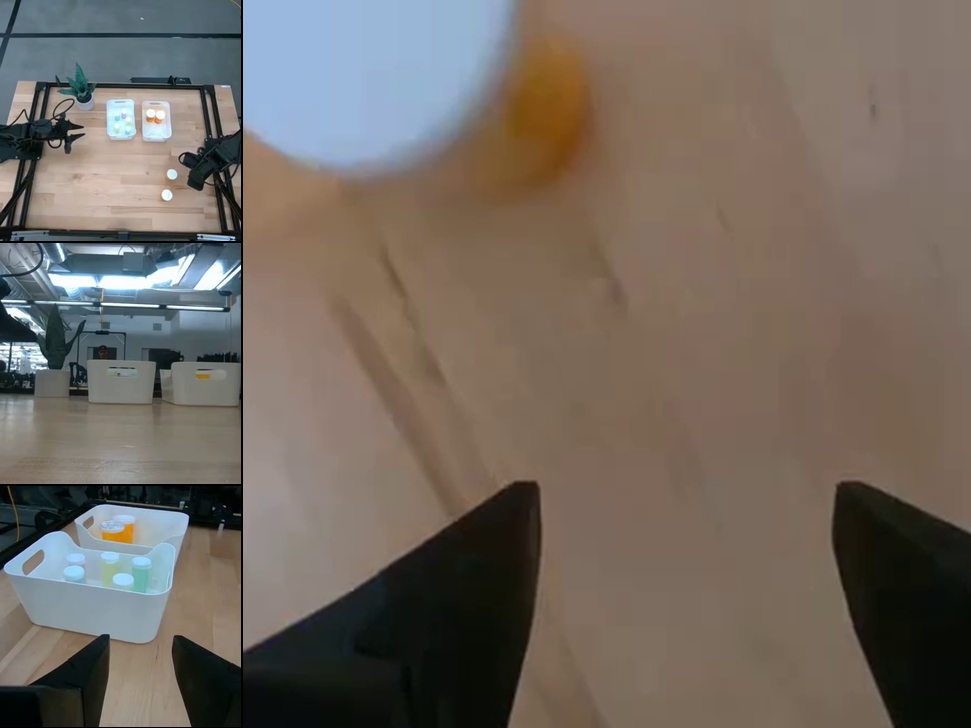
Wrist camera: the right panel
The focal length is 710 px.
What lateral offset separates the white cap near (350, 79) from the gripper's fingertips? In the left-right direction, the white cap near (350, 79) is displaced from the claw by 5 centimeters left.
